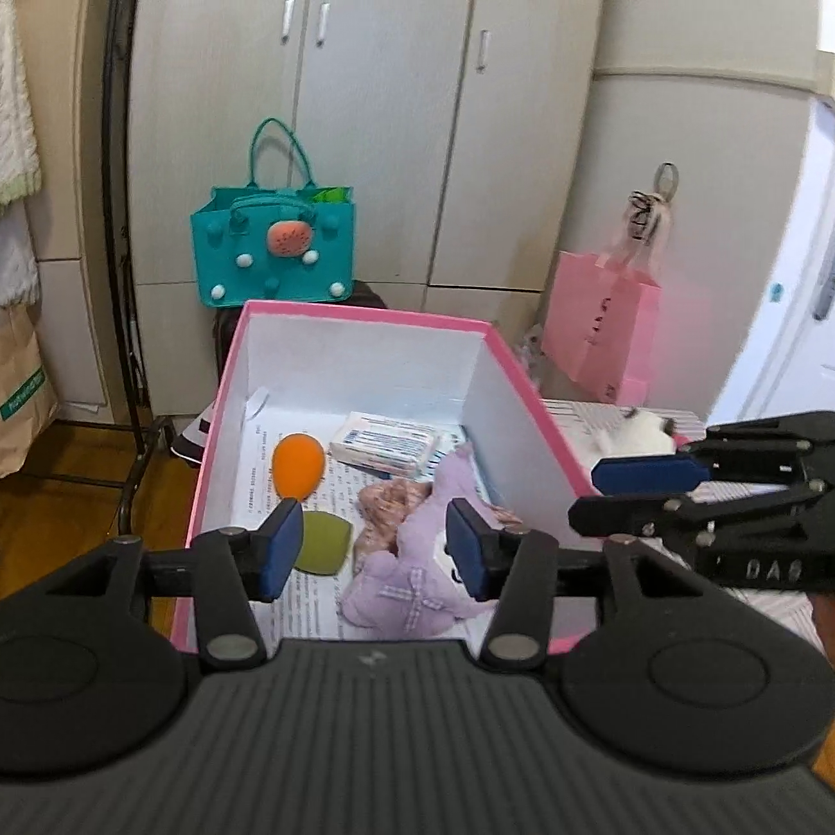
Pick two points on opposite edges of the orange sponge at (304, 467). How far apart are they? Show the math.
Physical span ≈ 3.8 cm
Edges: (272, 462), (324, 471)
Apparent span = √((324 − 272)² + (471 − 462)²) = 53 px
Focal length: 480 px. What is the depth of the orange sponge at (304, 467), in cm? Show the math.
Depth = focal length × physical span / apparent span = 480 × 3.8 / 53 = 34.4 cm
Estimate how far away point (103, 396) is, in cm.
124.6
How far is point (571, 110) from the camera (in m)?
0.953
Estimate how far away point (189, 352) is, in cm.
112.3
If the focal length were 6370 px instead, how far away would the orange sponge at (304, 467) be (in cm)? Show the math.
Depth = focal length × physical span / apparent span = 6370 × 3.8 / 53 = 456.7 cm
